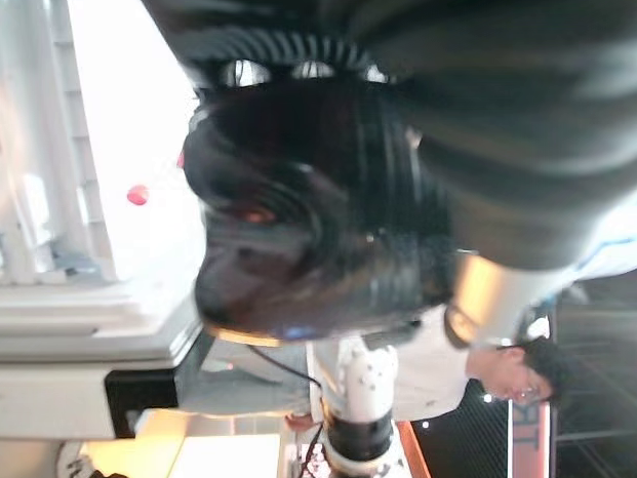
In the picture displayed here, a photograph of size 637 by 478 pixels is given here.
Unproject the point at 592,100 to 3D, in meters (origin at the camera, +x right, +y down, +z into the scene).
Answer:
(0.040, -0.020, 0.048)

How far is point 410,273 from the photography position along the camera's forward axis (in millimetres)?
102

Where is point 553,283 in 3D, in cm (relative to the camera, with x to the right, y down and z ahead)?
(5.6, 1.1, 7.6)

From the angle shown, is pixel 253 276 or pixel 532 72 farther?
pixel 253 276

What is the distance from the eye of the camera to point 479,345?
0.102 m

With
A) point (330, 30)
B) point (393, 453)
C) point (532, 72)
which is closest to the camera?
point (532, 72)

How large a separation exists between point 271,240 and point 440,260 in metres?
0.053

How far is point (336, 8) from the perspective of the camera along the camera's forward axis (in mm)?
63

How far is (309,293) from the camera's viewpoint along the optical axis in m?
0.098

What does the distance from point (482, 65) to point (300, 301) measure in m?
0.073

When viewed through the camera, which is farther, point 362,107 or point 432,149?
point 362,107

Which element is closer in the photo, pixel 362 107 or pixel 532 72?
pixel 532 72

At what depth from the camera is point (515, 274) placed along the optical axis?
0.248 feet

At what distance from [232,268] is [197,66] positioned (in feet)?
0.182

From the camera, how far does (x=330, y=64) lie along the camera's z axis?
8.6 centimetres

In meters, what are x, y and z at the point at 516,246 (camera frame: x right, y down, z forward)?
(0.043, 0.002, 0.070)

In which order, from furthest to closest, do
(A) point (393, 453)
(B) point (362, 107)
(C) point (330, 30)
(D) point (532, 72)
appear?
(A) point (393, 453) → (B) point (362, 107) → (C) point (330, 30) → (D) point (532, 72)

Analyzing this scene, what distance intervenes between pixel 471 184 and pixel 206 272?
0.259 ft

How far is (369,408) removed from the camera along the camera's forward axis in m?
0.254

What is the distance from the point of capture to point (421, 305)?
0.105 meters

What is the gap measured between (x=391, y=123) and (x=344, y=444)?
29.4 cm

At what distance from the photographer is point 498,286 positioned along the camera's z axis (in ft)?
0.269

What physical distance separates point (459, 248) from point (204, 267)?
0.247 feet
